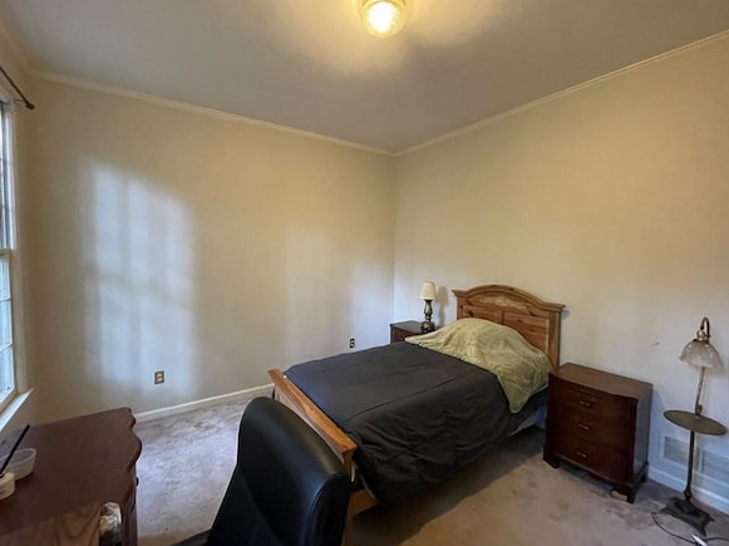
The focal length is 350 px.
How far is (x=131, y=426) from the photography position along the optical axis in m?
1.52

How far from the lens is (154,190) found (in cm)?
295

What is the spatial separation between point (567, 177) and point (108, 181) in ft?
12.1

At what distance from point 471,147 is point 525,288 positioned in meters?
1.52

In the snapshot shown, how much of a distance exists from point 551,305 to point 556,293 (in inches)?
4.6

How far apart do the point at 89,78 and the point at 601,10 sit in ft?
11.1

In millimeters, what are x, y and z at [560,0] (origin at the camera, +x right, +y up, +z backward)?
(986, 1374, -1702)

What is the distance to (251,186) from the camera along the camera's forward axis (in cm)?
342

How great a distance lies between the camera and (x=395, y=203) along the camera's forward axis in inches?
178

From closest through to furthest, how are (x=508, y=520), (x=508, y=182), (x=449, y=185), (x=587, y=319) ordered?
(x=508, y=520)
(x=587, y=319)
(x=508, y=182)
(x=449, y=185)

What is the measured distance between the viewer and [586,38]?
2.01 m

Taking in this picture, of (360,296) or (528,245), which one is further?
(360,296)

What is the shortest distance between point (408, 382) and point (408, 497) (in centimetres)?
65

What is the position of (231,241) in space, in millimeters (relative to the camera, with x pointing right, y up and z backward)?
(-1280, 308, -3347)

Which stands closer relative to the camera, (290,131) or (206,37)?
(206,37)

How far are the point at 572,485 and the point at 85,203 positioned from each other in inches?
159

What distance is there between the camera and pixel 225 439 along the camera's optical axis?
2.77 metres

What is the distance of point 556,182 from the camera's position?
2.83 meters

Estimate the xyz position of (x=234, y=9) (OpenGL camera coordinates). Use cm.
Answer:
(-68, 138, -178)

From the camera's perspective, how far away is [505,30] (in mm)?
1930

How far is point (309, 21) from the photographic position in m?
1.88

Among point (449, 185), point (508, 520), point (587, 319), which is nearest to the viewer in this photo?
point (508, 520)

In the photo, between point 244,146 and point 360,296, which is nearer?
point 244,146
